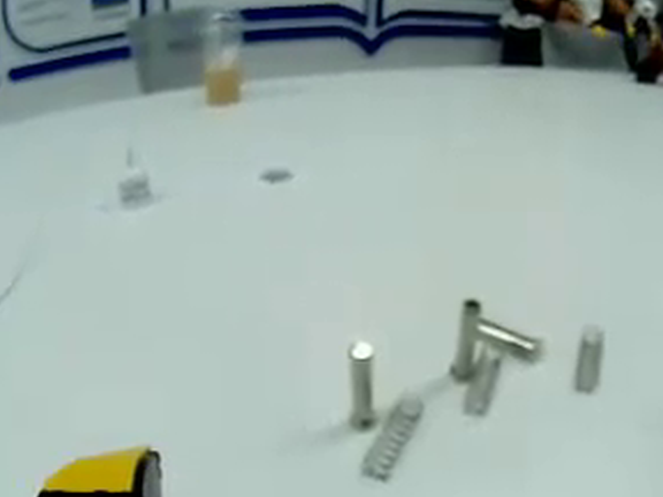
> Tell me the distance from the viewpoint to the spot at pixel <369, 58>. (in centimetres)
233.9 centimetres.
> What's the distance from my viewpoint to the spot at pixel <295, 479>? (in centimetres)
24.4 centimetres.
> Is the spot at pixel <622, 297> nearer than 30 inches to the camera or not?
Yes.
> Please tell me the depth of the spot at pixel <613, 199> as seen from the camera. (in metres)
0.522 metres.
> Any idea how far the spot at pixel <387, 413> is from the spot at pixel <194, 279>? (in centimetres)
20.8 centimetres.
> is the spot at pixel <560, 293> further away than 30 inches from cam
No.
